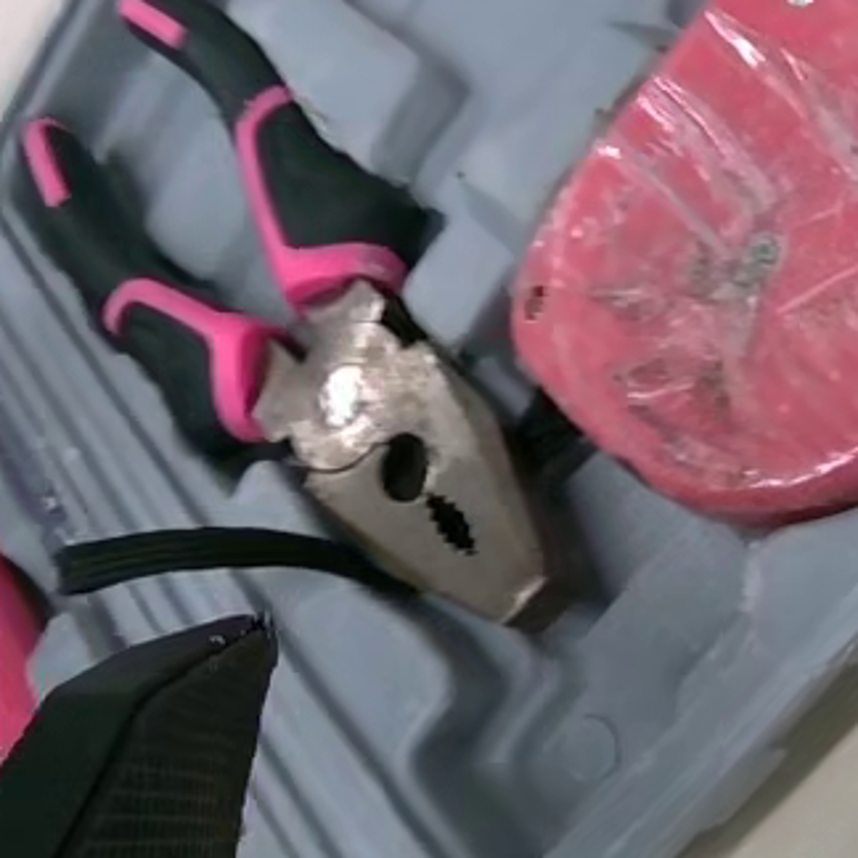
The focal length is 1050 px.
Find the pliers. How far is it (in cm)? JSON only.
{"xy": [398, 446], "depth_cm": 14.2}
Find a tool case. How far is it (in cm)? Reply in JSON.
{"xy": [475, 785], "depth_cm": 13.2}
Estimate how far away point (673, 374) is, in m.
0.118
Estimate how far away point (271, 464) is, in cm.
15.4
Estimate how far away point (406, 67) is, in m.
0.157
